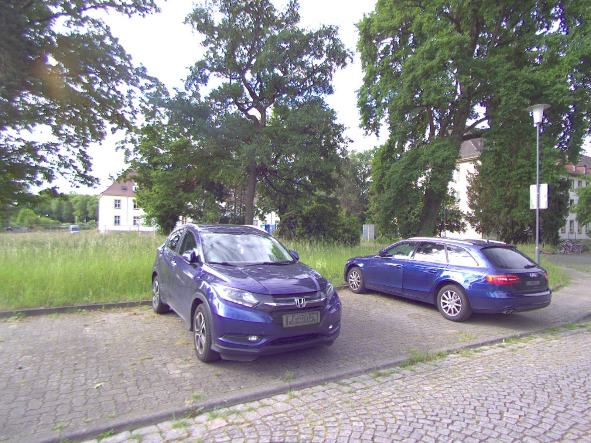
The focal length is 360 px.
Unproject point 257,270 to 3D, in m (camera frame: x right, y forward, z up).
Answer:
(-0.45, 4.36, -0.57)

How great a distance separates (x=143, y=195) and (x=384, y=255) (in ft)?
138

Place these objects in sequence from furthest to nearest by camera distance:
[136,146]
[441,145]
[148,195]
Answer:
1. [148,195]
2. [136,146]
3. [441,145]

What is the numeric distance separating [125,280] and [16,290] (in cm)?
185

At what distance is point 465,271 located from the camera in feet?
21.0

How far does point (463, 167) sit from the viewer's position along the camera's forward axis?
53.2m

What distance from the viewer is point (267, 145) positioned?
20.8m

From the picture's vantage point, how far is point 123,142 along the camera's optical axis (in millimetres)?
48439

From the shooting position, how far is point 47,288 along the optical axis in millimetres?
6765

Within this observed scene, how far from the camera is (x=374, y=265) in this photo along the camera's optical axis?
834 centimetres

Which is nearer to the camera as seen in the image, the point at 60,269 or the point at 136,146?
the point at 60,269

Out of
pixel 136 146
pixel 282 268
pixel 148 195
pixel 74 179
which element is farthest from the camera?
pixel 148 195

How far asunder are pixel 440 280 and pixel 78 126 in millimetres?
23282

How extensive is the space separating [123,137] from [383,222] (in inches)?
1473

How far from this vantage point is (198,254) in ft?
15.8

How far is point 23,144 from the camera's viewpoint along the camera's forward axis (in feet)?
80.1

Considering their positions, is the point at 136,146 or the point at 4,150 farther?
the point at 136,146

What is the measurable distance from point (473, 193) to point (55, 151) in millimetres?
40014

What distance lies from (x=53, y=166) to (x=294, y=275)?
28367mm

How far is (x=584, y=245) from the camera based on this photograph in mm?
33647

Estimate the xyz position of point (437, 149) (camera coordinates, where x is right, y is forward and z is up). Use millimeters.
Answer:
(8132, 21100, 3982)

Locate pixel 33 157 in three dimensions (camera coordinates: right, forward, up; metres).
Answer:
(-17.71, 24.26, 4.18)

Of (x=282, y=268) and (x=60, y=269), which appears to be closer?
(x=282, y=268)
